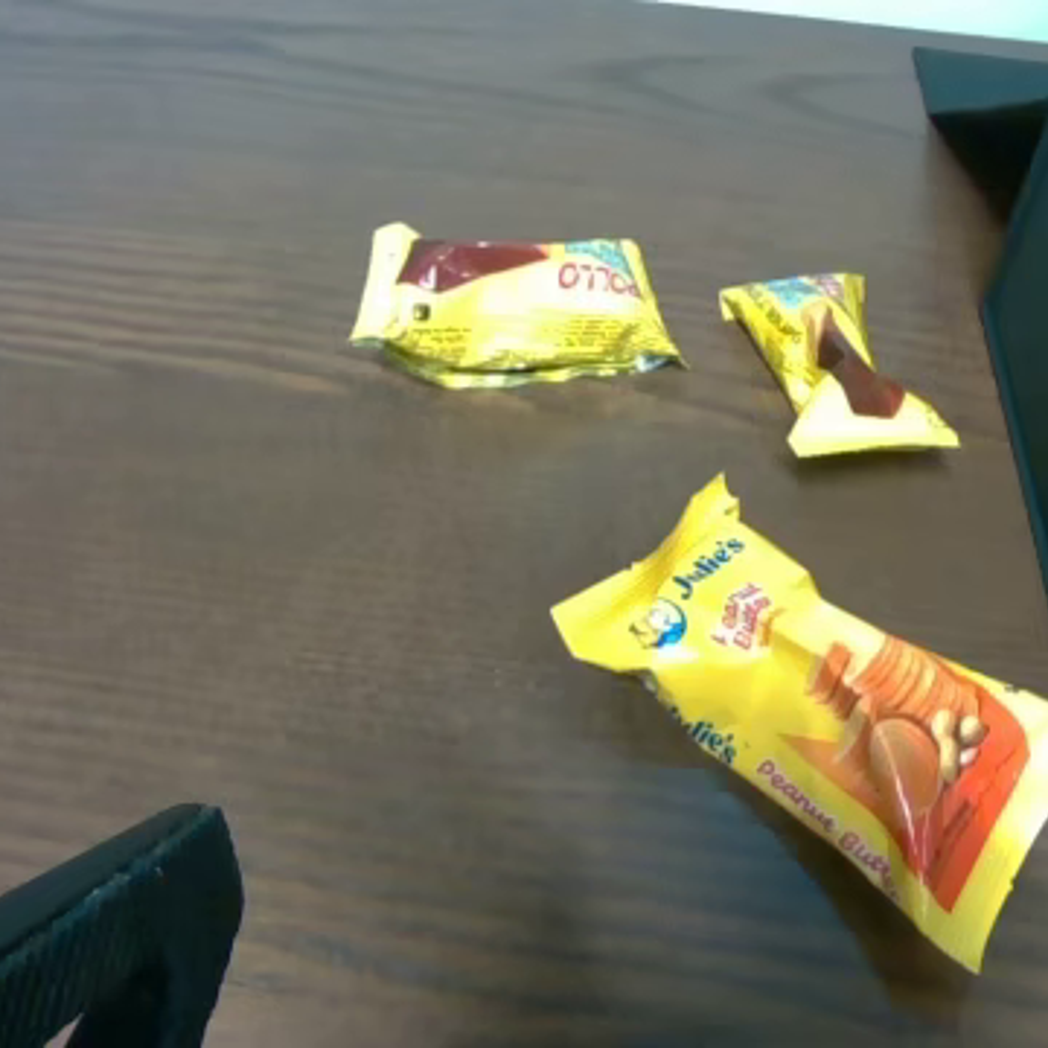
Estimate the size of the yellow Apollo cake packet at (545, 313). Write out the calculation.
Physical size ~ 9.7 cm
Edges: (361, 301), (661, 321)
Apparent size = sqrt((661 - 361)**2 + (321 - 301)**2) = 301 px
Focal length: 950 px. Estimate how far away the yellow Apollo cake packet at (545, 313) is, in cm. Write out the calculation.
Distance = focal length * physical size / apparent size = 950 * 9.7 / 301 = 30.6 cm
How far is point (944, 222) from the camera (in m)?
0.41
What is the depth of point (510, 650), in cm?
25.2
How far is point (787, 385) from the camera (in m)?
0.31
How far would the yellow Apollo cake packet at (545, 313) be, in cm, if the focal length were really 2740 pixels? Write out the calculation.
Distance = focal length * physical size / apparent size = 2740 * 9.7 / 301 = 88.3 cm
